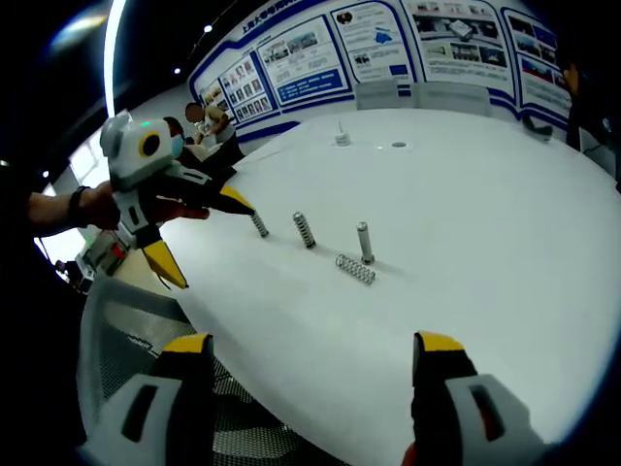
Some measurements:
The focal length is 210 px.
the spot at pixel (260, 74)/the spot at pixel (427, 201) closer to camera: The spot at pixel (427, 201)
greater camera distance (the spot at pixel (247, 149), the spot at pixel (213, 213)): The spot at pixel (247, 149)
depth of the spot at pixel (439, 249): 8.7 in
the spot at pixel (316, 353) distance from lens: 7.2 in
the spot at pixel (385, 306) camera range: 7.8 in
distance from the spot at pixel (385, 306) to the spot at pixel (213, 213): 19.4 in
